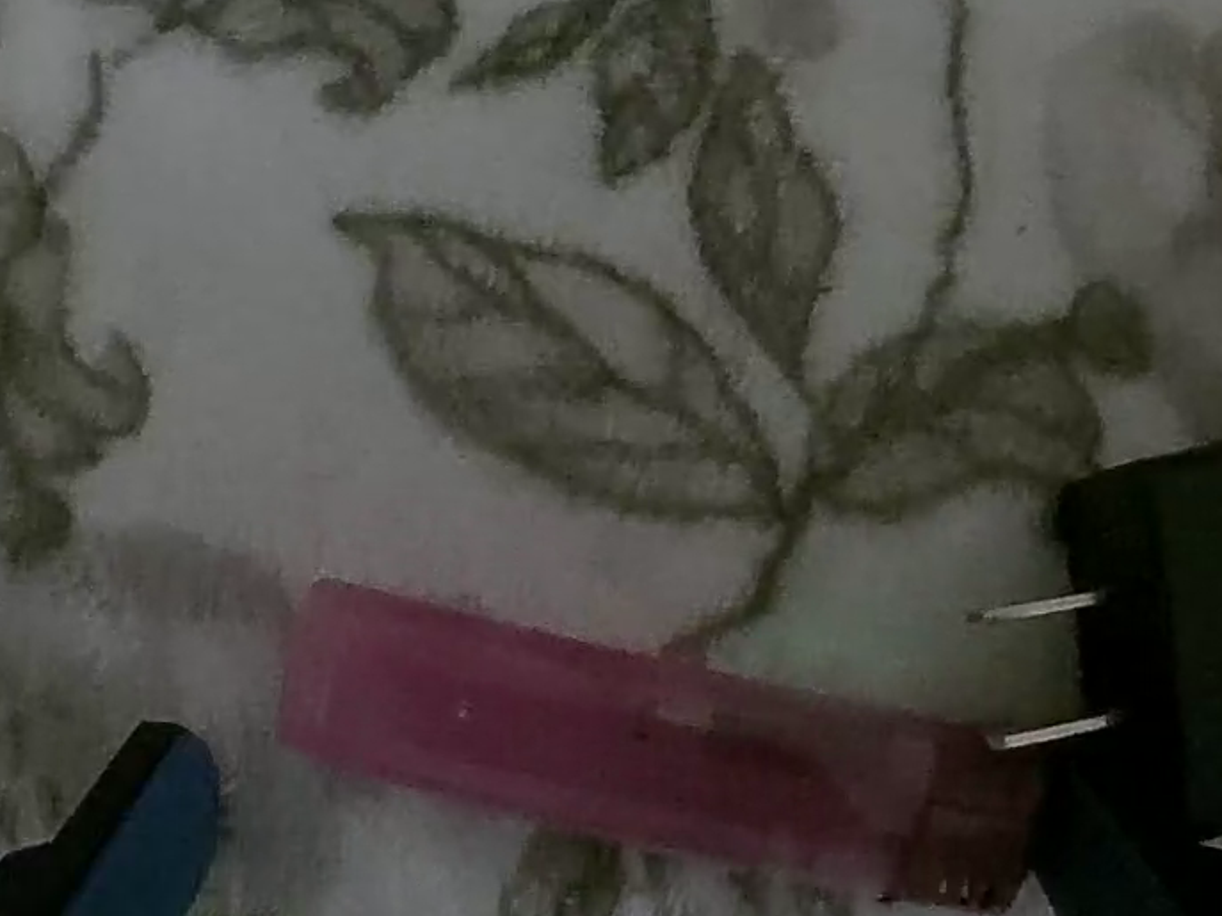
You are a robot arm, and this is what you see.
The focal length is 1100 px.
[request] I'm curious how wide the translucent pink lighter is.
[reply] 2.0 centimeters
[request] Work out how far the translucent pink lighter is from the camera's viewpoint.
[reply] 10.5 centimeters
